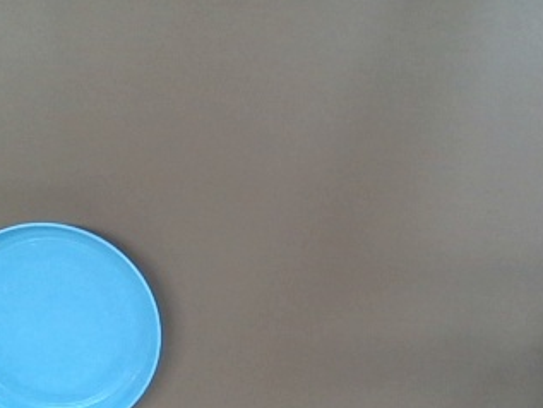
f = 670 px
range to pixel (264, 213)	588 mm
camera range to pixel (513, 138)	601 mm
viewer distance to pixel (16, 357)	575 mm
line length pixel (350, 314) to pixel (264, 213)	122 mm
pixel (350, 314) camera depth	608 mm
pixel (447, 153) depth value	597 mm
pixel (458, 390) depth	628 mm
sensor-to-pixel (352, 290) distance	605 mm
